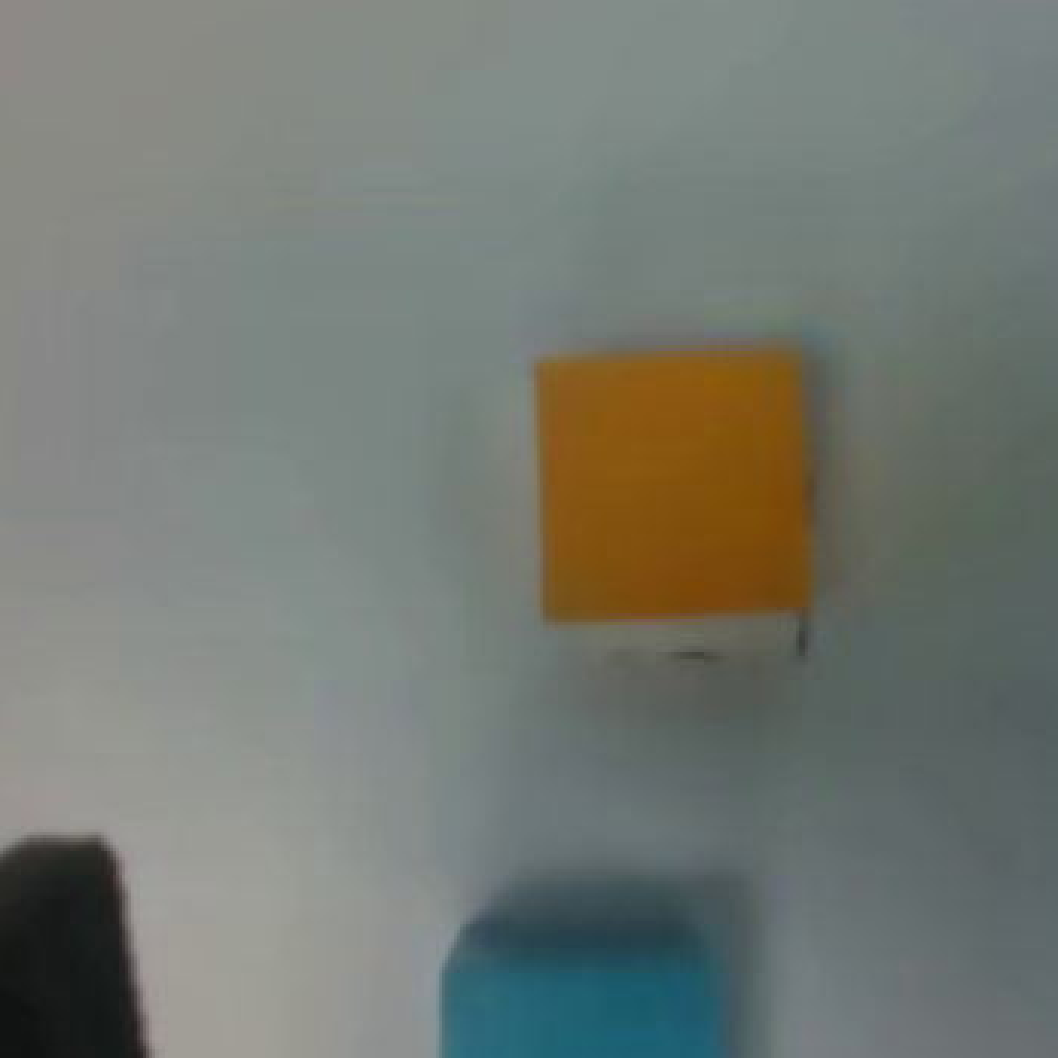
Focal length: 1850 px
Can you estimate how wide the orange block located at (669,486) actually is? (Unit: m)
approximately 0.041 meters
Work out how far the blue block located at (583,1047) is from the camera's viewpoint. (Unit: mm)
approximately 268 millimeters
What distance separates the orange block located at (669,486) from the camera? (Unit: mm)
approximately 276 millimeters
